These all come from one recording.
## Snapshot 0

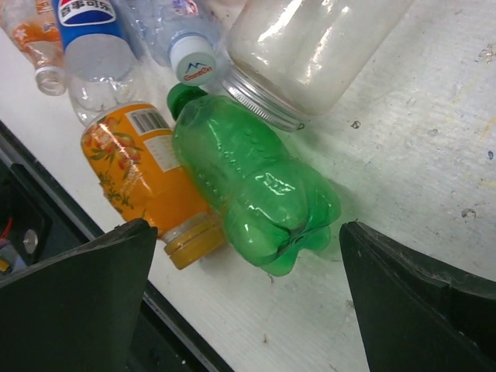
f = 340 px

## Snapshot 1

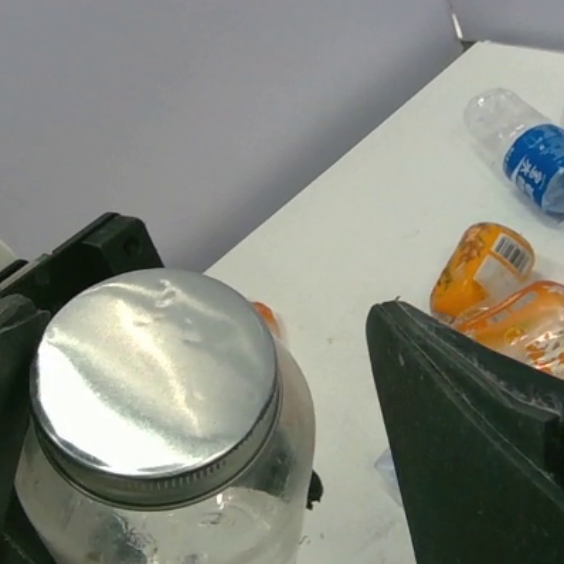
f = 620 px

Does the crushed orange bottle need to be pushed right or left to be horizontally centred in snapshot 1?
Left
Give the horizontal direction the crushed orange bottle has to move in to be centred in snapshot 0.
Right
